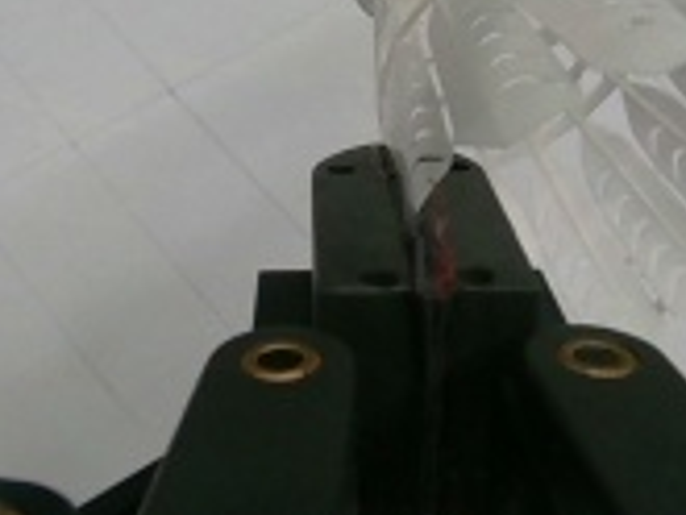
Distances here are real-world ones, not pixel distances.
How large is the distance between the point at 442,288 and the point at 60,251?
14.8 cm

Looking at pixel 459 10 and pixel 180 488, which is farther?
pixel 459 10

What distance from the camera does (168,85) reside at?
0.24 meters

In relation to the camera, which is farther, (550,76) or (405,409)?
(550,76)

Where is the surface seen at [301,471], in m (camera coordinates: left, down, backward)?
(0.003, 0.016, -0.066)

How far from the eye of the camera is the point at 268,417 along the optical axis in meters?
0.07

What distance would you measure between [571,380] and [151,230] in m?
0.16

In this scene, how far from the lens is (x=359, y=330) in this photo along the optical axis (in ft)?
0.29

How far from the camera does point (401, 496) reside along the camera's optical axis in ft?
0.29

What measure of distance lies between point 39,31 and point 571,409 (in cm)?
21.3

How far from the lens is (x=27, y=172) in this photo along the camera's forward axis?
8.78 inches

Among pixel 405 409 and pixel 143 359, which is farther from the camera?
pixel 143 359

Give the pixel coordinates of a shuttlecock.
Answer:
(592, 47)

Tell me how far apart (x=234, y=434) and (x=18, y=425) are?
0.453 ft

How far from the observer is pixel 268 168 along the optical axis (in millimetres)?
234

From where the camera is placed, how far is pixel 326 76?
25.2 cm

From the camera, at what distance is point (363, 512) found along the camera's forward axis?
90mm

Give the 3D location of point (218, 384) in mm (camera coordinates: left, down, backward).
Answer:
(10, 11, -76)
